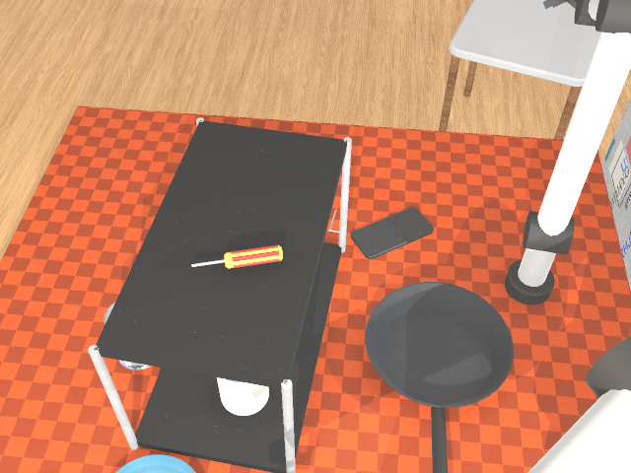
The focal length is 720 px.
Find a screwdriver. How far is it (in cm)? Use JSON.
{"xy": [248, 257], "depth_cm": 95.8}
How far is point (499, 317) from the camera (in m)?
1.199
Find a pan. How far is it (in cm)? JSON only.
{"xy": [439, 351], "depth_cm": 120.2}
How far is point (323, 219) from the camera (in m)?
1.031
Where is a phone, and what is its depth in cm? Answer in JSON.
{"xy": [391, 233], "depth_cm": 136.8}
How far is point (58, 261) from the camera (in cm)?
132.8
